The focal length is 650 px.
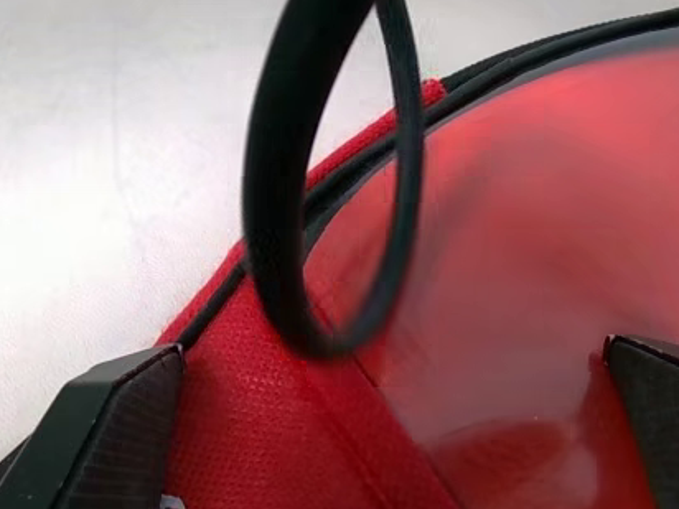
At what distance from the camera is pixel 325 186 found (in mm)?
116

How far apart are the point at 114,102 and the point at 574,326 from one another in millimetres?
114

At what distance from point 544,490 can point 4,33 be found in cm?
17.0

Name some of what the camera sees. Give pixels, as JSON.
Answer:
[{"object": "rigid red-faced paddle", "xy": [597, 277]}]

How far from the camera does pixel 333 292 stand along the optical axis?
107mm

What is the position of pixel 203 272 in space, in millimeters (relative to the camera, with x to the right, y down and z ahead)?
(-26, 4, 125)

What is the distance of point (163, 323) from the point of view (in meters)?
0.119

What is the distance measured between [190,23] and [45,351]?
0.095 m

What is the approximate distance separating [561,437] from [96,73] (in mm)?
134

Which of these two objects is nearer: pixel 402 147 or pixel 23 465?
pixel 23 465

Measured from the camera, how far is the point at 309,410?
0.320 feet

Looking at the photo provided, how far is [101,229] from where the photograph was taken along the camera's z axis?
0.438ft

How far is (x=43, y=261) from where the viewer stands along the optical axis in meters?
0.129

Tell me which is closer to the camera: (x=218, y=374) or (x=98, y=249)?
(x=218, y=374)

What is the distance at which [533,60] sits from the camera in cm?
14.1

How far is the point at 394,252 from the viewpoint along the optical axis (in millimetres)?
111

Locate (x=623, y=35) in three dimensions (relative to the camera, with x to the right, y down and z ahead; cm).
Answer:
(6.6, -5.1, 15.7)

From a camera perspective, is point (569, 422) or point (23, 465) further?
point (569, 422)
